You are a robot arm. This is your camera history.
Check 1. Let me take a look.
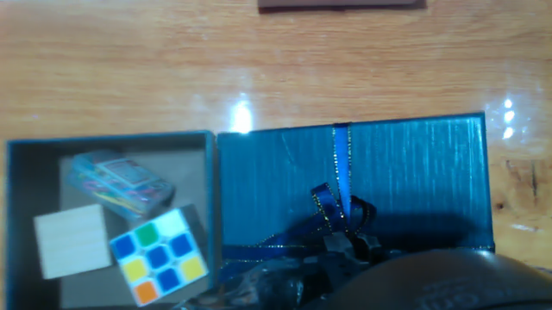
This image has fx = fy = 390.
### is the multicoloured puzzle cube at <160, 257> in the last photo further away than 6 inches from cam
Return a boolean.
true

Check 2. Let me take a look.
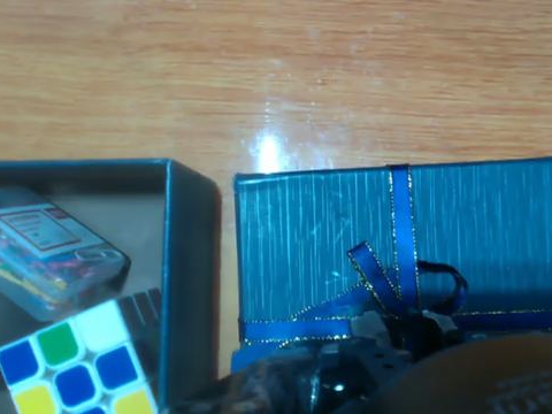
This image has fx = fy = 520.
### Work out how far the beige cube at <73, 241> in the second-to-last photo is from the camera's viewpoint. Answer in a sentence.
The depth is 11.6 inches.

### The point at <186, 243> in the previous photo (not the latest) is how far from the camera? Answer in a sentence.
It's 11.6 inches away.

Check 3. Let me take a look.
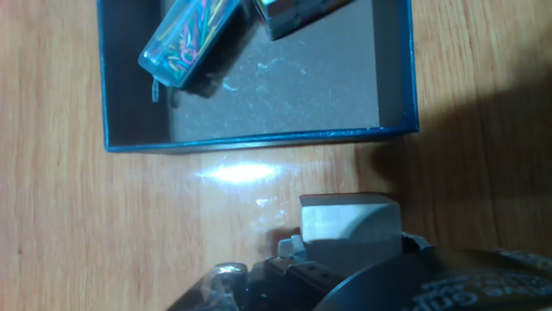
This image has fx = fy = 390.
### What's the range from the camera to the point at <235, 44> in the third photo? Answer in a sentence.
I'd say 9.9 inches.

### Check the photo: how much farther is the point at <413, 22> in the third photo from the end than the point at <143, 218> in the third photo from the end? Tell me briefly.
by 2.4 inches

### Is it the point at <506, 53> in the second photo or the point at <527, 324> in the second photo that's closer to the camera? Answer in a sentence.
I'd say the point at <527, 324> in the second photo.

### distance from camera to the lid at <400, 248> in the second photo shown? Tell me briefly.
9.1 inches or so.

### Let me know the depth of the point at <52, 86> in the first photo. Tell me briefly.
About 13.9 inches.

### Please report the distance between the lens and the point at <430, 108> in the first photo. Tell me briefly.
Approximately 14.4 inches.

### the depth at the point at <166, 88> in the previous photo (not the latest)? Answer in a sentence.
The depth is 11.3 inches.

